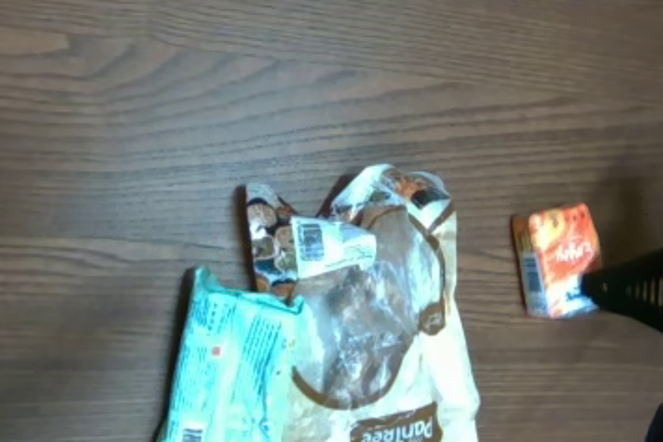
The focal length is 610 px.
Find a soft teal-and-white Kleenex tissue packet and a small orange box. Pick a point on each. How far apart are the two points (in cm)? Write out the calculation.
Soft teal-and-white Kleenex tissue packet: at (228, 403), depth ~ 36.3 cm
Small orange box: at (555, 235), depth ~ 42.9 cm
Difference across the image ~ 24.9 cm
Depth difference = 42.9 - 36.3 = 6.6 cm
Distance = sqrt(difference across the image**2 + depth difference**2) = sqrt(24.9**2 + 6.6**2) = 25.8 cm
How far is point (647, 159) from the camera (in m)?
0.482
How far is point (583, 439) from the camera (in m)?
0.463
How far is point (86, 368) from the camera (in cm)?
36.3
